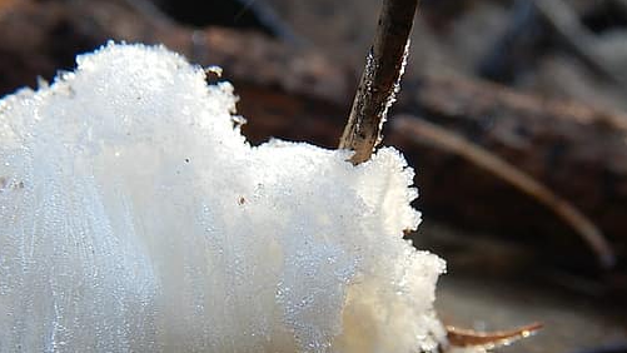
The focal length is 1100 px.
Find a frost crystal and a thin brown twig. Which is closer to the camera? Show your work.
Frost crystal: at (169, 306), depth ≈ 7.6 cm
Thin brown twig: at (514, 180), depth ≈ 12.5 cm
Comparison: 7.6 < 12.5
Answer: frost crystal
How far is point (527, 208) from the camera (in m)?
0.127
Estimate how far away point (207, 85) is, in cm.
8.1
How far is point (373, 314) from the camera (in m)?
0.079
